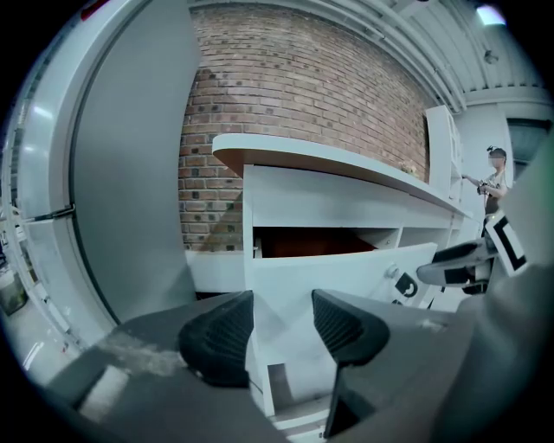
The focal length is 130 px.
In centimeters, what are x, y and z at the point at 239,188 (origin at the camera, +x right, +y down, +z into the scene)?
(-21.1, -19.2, 64.7)

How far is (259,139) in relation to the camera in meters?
0.089

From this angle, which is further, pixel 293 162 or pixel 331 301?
pixel 293 162

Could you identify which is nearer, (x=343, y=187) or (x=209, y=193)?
(x=343, y=187)

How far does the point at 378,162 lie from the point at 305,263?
0.128 meters

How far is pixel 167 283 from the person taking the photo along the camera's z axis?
0.414 meters

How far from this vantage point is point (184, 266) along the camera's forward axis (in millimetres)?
603

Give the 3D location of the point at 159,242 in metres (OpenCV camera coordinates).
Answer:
(-0.457, 0.067, 0.391)

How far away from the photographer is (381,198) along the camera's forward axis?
19.2cm

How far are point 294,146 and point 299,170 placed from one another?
0.065 meters

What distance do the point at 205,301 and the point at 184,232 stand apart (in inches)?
29.90

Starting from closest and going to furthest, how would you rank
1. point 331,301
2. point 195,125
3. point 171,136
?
1. point 331,301
2. point 171,136
3. point 195,125

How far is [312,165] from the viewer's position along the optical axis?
0.134 metres

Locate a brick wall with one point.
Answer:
(295, 96)

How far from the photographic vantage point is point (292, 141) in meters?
0.093

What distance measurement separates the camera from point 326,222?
18.5 cm

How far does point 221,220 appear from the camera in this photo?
0.670 metres

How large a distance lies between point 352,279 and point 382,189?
167 millimetres
